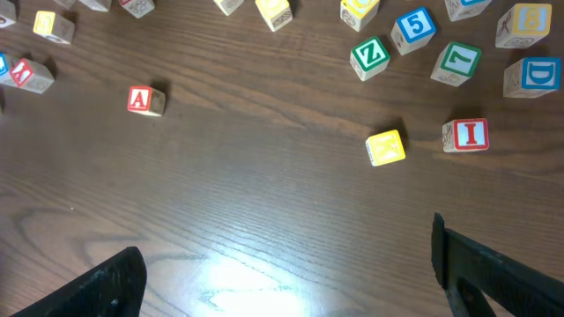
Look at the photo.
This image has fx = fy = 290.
To point right at the blue-lettered block at <533, 75>, I need to shift 236 millimeters to the right and 31 millimeters up.
In the left-right direction, the yellow cube at <384, 146> is displaced from the claw by 105 millimeters to the right.
The forward offset of the yellow cube at <384, 146> from the gripper's fingertips along the gripper's pointing direction is 194 millimeters.
The gripper's remaining advance to be level with the blue-lettered block at <533, 75> is 202 millimeters.
